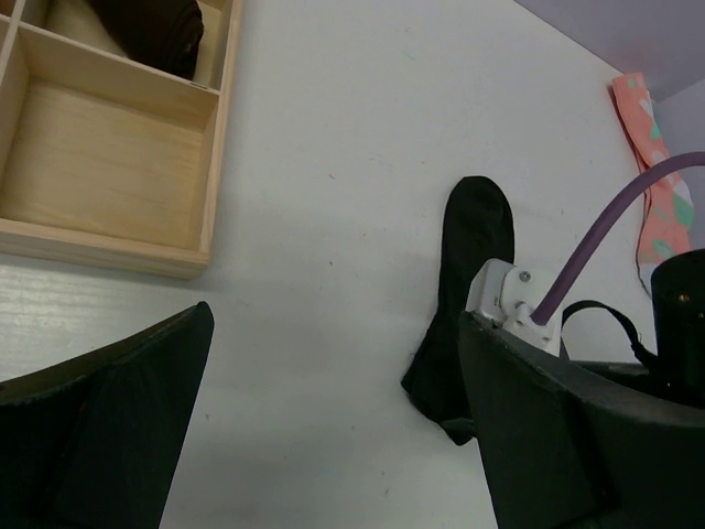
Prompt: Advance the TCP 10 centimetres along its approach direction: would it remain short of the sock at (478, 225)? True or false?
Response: True.

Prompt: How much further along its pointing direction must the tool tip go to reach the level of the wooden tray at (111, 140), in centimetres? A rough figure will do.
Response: About 16 centimetres, forward only.

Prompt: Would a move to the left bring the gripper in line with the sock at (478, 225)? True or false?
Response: False.

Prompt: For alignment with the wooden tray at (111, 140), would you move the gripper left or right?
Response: left

